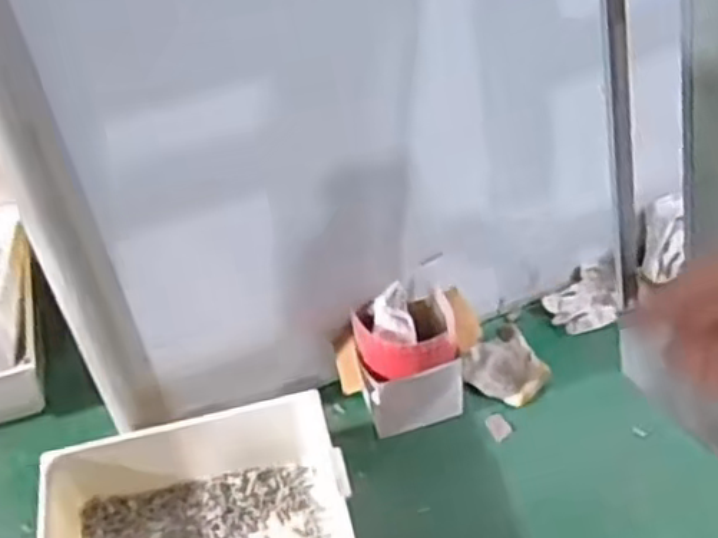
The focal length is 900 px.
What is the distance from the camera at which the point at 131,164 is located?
39.08 inches

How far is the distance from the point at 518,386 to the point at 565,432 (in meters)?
0.107

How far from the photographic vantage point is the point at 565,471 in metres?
1.159

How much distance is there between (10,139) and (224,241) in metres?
0.254

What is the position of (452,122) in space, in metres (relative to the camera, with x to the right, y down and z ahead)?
(0.122, -0.189, 1.169)

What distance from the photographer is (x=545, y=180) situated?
132.6 centimetres

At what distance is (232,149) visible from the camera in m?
1.038

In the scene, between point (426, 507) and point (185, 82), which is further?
point (426, 507)

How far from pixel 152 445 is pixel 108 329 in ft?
0.591

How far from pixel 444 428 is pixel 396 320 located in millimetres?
178

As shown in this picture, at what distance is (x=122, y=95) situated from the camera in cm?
97.0

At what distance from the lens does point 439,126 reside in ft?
3.809

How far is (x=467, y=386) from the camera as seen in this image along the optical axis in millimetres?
1295

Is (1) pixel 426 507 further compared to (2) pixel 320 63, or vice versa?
(1) pixel 426 507

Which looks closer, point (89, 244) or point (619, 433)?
point (89, 244)

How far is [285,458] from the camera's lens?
4.037ft

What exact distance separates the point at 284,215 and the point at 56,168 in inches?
10.27

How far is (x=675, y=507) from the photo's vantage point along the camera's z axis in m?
1.118

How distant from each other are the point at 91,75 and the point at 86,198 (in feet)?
0.417

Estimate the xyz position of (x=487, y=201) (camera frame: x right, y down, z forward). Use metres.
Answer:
(0.187, -0.097, 1.293)

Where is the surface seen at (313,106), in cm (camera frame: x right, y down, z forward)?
(-5.1, -18.4, 104.7)
